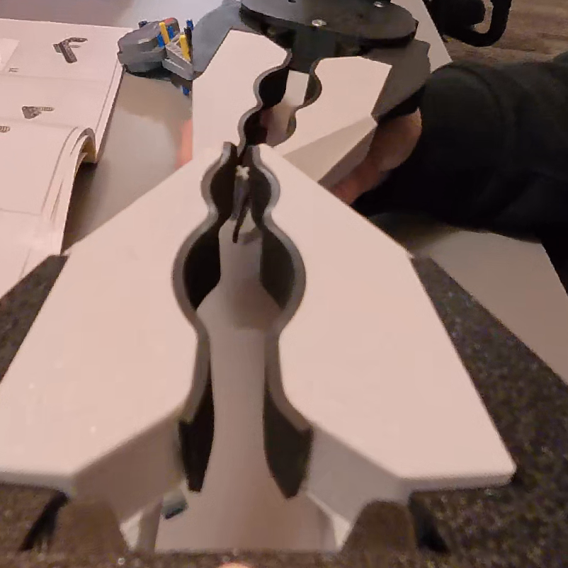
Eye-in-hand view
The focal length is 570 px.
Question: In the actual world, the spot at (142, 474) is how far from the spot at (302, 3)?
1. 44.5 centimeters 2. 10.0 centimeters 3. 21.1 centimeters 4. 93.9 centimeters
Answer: 3

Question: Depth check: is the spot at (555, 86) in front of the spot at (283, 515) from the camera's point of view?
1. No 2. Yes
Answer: 1

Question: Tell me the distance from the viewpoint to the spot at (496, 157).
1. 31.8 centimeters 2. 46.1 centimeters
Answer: 1

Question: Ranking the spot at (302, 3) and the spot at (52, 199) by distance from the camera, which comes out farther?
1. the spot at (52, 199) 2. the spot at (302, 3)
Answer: 1

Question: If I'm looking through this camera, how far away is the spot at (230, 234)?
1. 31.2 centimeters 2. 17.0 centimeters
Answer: 1

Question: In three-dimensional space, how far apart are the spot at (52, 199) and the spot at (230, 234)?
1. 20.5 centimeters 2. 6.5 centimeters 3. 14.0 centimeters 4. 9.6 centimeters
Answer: 4

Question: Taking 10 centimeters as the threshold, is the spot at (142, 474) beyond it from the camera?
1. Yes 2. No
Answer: 2

